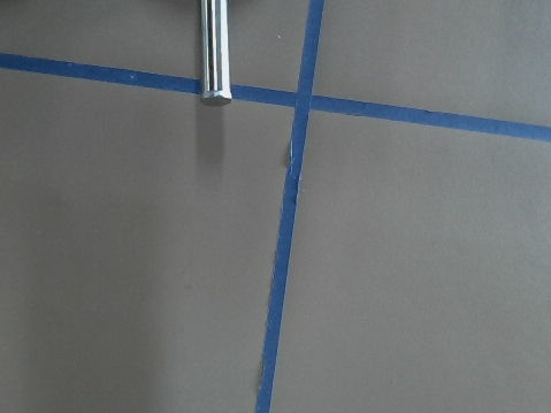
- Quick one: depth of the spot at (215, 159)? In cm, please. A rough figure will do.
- 36 cm
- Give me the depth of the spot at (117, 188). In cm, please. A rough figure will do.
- 36 cm
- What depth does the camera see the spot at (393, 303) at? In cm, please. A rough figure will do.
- 38 cm
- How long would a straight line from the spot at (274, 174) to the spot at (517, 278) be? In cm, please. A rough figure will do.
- 19 cm
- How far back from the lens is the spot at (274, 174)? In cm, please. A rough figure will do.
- 37 cm
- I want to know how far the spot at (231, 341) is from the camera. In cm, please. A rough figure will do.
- 37 cm
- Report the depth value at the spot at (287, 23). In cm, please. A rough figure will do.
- 37 cm
